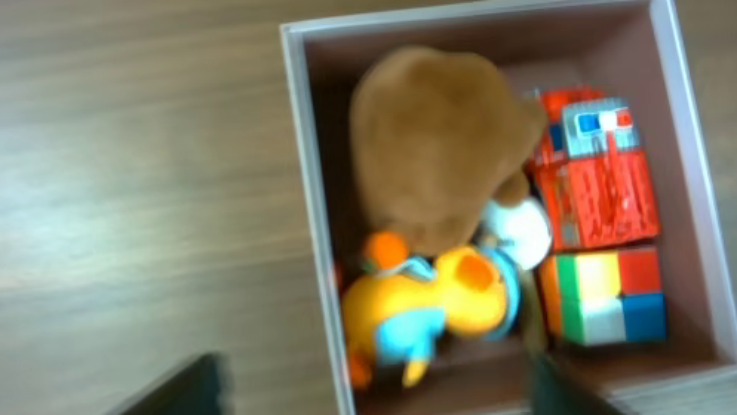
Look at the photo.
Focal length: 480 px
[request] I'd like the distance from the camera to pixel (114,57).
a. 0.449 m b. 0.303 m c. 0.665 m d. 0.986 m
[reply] b
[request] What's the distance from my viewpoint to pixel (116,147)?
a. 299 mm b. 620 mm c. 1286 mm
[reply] a
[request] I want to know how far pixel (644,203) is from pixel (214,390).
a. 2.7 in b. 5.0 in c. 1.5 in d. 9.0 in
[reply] d
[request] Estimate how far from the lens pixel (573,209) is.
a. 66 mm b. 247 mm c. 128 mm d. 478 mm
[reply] b
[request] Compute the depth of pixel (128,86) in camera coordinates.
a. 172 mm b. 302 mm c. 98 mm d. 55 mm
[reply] b
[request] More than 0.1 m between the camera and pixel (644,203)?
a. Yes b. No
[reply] a
